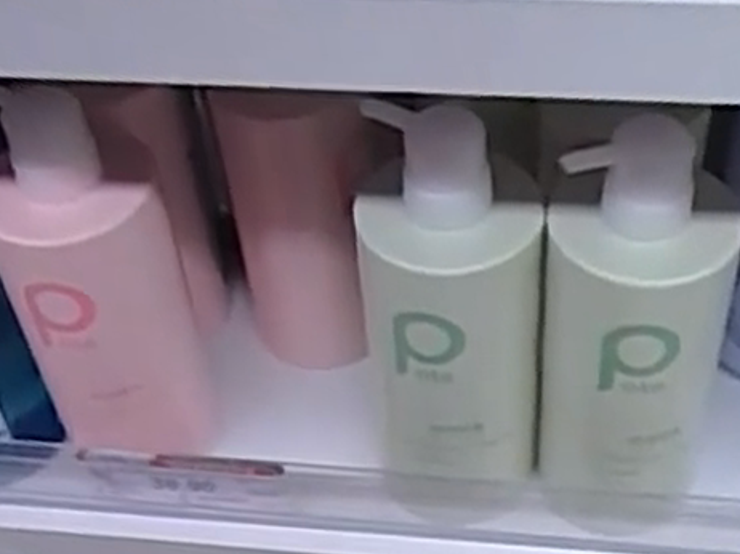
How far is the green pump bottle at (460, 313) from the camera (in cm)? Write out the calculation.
Endpoints: (455, 101), (439, 477)
Physical size ≈ 16.9 cm
Apparent size = √((455 − 439)² + (477 − 101)²) = 376 px
Focal length ≈ 1200 px
Distance = focal length × physical size / apparent size = 1200 × 16.9 / 376 = 53.9 cm
